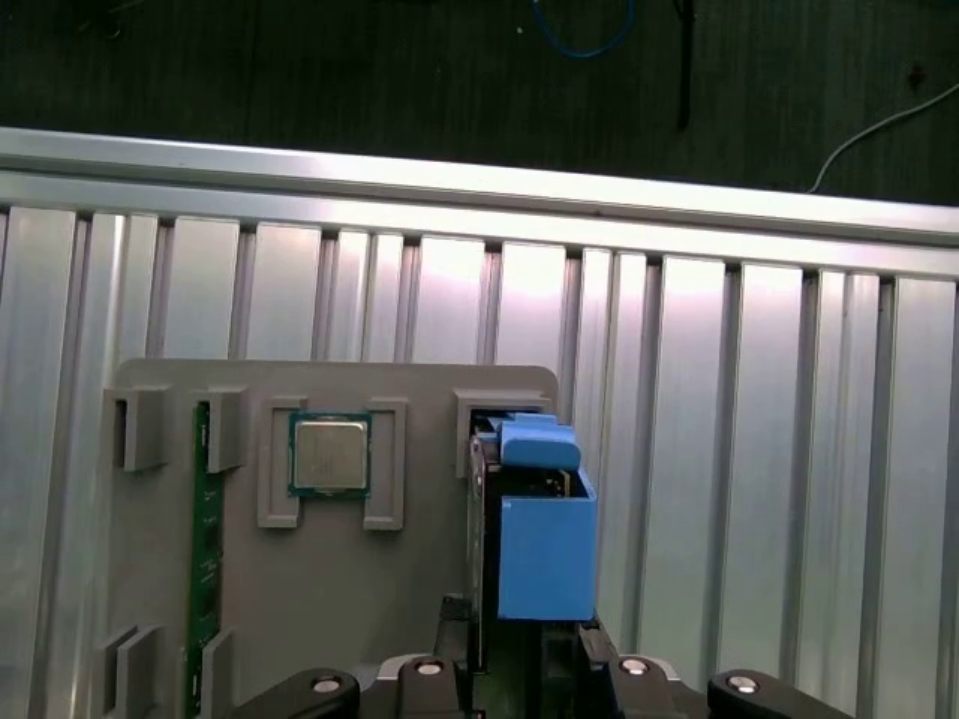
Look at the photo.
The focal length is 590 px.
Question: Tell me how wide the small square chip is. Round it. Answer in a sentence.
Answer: In reality, the small square chip is 3 centimeters wide.

